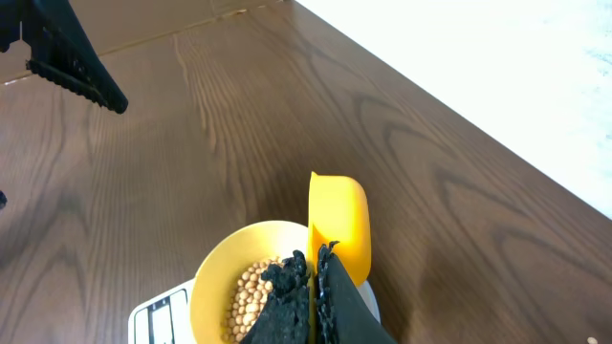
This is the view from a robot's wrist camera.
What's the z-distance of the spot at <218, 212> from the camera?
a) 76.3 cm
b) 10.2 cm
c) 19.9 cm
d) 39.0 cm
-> d)
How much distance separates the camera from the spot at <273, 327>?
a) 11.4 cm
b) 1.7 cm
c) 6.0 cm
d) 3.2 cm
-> c)
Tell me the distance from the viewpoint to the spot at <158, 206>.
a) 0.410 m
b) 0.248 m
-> a)
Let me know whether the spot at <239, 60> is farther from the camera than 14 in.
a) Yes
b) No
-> a)
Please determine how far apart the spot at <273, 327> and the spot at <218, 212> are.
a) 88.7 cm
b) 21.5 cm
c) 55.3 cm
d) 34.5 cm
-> d)
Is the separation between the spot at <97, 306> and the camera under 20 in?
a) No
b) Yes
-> b)
